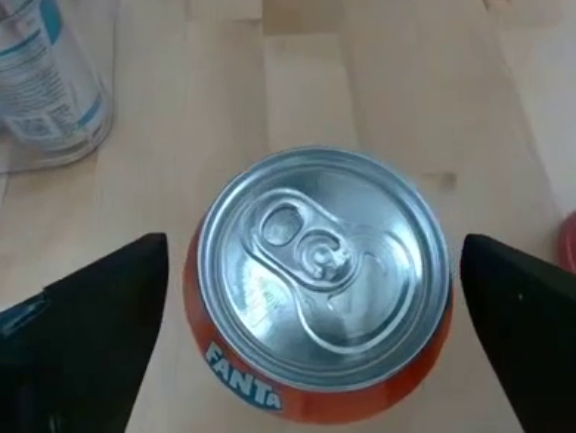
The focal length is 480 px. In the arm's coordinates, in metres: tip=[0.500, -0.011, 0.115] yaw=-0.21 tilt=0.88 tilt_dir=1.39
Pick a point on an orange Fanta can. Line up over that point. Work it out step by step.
Orange Fanta can: pixel (318, 281)
Spot straight below the gripper: (299, 256)
Offset right in the image ≈ 0.004 m
Offset up in the image ≈ -0.008 m
Image right, in the arm's axes = (cos(yaw), sin(yaw)) = (cos(-0.21), sin(-0.21)) = (0.978, -0.208)
Image up, in the arm's axes = (-sin(yaw), cos(yaw)) = (0.208, 0.978)
Move = offset right × image right + offset up × image up = 0.004 × (0.978, -0.208) + (-0.008) × (0.208, 0.978) = (0.002, -0.009) m
New position = tip + move = (0.500, -0.011) + (0.002, -0.009) = (0.502, -0.020) m
Length of the move = √(0.002² + (-0.009)²) = 0.009 m
Lined up to begin with (within 0.02 m)? 0.009 < 0.02, so yes
